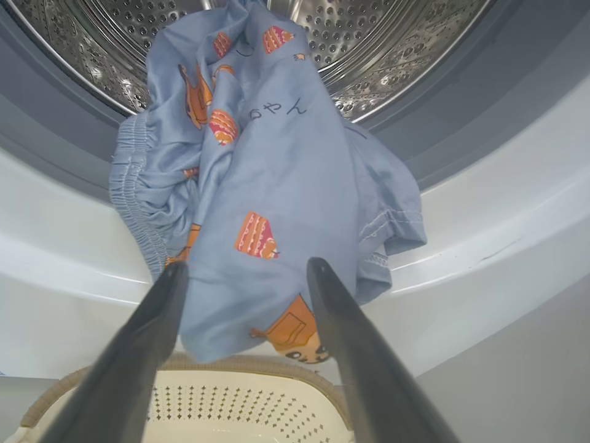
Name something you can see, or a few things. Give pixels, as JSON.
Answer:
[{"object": "grey gasket", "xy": [15, 117]}, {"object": "drum", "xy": [107, 37]}]

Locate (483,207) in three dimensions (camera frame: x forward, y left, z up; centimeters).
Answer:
(18.2, -10.6, 0.8)

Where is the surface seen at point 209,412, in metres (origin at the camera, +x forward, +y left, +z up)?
(0.279, 0.081, -0.182)

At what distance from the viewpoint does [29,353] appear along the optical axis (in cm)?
21.8

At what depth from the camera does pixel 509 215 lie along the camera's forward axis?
183mm

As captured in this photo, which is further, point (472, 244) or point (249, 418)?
point (249, 418)

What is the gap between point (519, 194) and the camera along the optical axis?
0.579 ft

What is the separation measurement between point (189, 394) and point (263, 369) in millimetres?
76

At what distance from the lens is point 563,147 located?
0.160 meters

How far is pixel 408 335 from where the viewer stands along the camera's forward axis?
27.7cm

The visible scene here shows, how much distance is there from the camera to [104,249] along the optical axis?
0.551 feet

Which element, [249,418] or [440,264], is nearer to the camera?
[440,264]

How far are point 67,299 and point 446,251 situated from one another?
238 mm

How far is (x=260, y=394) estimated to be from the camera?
0.840 ft

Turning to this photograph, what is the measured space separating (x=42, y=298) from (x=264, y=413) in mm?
206

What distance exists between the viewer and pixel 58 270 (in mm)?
161
